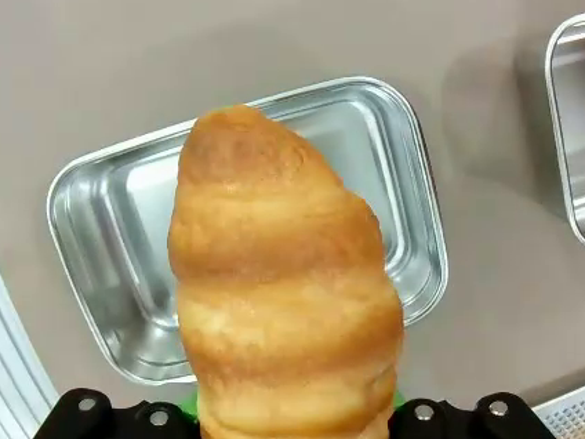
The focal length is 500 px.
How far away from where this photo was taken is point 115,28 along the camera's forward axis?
25.8 cm

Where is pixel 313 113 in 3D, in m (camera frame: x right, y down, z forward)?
(0.011, -0.057, 0.265)

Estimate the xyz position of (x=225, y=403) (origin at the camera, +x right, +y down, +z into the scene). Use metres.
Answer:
(-0.013, 0.036, 0.092)

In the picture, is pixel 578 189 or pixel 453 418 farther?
pixel 578 189

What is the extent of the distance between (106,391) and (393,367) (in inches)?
10.96

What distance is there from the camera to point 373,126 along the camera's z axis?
10.51 inches

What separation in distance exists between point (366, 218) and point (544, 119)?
0.676 ft

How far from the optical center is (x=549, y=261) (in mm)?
299

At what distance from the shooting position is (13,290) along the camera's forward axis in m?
0.30

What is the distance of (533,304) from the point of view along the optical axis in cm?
30.7

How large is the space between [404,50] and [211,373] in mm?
225

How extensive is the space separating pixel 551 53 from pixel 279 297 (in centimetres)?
20.1

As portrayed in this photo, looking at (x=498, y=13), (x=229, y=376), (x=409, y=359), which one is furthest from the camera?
(x=409, y=359)

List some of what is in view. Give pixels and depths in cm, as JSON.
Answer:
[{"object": "croissant", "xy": [278, 323], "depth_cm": 9.2}]

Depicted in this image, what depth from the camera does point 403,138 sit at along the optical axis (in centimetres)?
23.1

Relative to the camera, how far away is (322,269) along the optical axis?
9.5 centimetres

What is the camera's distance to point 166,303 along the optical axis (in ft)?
0.95

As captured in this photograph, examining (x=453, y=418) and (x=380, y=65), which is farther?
(x=380, y=65)
